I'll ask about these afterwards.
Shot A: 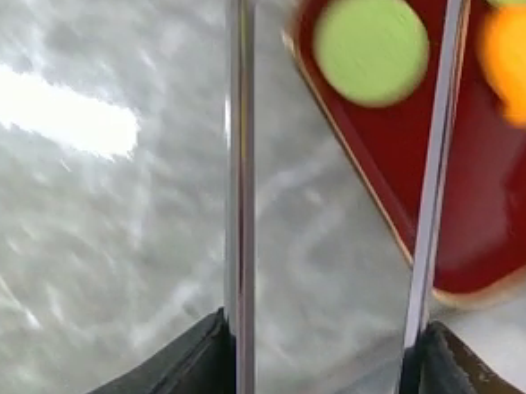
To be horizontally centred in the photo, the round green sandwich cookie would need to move left.
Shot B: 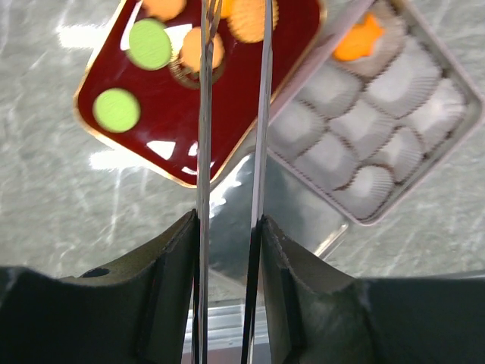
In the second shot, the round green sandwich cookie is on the left.
